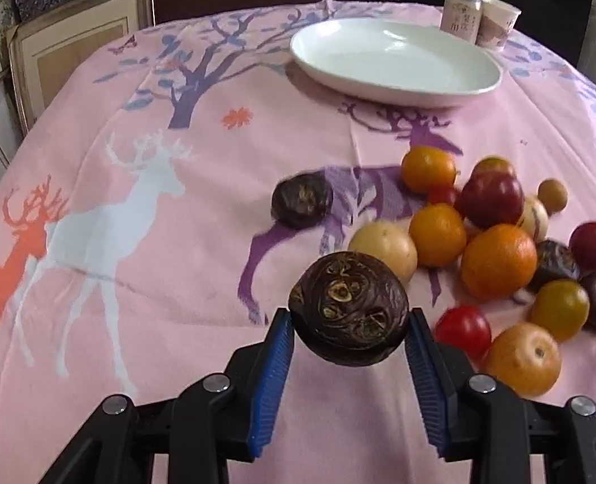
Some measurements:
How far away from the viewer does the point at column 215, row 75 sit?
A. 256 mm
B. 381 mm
B.

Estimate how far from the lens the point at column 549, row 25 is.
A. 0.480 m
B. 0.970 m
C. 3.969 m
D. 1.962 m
B.

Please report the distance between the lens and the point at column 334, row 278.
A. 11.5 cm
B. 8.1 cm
A.

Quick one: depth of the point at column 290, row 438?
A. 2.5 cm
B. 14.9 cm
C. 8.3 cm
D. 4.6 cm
B.

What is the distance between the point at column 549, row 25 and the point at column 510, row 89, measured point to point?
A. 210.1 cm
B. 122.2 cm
B.

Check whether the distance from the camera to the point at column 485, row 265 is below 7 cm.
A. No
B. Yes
A.

